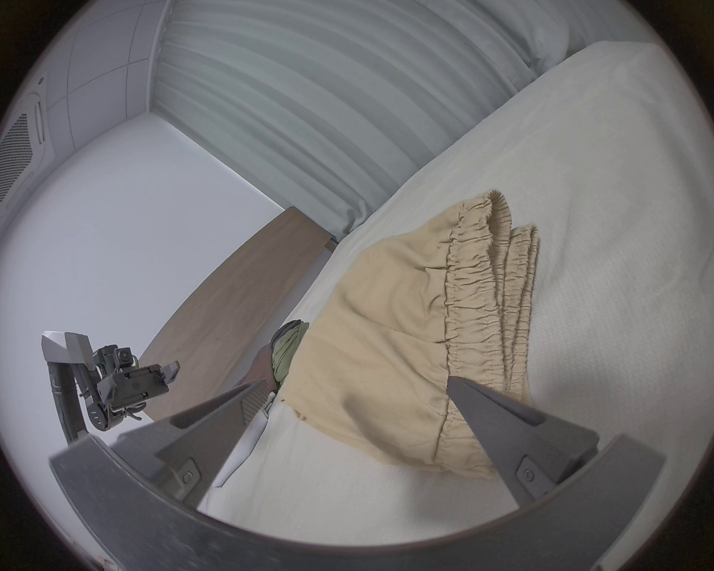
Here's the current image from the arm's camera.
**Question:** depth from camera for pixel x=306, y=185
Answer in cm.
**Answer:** roughly 115.9 centimeters

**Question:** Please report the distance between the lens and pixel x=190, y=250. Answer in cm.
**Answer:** roughly 89.0 centimeters

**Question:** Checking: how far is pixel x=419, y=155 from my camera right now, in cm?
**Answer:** roughly 82.5 centimeters

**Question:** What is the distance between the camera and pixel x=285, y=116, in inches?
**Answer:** roughly 33.7 inches

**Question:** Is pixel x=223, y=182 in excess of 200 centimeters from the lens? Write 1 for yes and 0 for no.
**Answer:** 0

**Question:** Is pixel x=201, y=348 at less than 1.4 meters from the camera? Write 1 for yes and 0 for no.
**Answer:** 1

